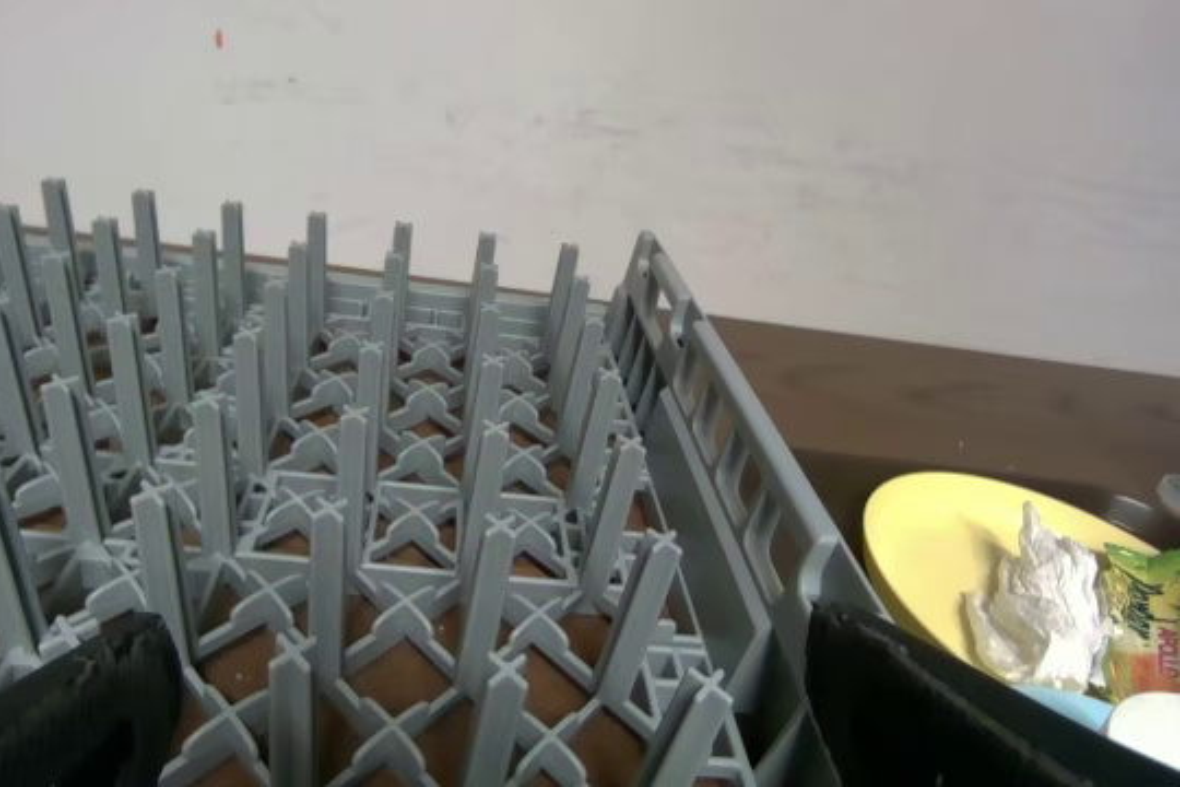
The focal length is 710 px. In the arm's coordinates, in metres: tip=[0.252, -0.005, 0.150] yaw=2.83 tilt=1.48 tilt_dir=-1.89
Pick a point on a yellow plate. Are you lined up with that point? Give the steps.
Yellow plate: at (945, 517)
Spot straight below the gripper: below the picture
Gap right in the picture ≈ 0.286 m
Gap up in the picture ≈ 0.243 m
Picture right, in the arm's axes = (cos(yaw), sin(yaw)) = (cos(2.83), sin(2.83)) = (-0.952, 0.307)
Picture up, in the arm's axes = (-sin(yaw), cos(yaw)) = (-0.307, -0.952)
Move = gap right · picture right + gap up · picture up = 0.286 · (-0.952, 0.307) + 0.243 · (-0.307, -0.952) = (-0.347, -0.144) m
Goal = tip + move = (0.252, -0.005) + (-0.347, -0.144) = (-0.095, -0.149) m
Length of the move = √((-0.347)² + (-0.144)²) = 0.376 m
Lined up (within 0.02 m)? 0.376 ≥ 0.02, so no
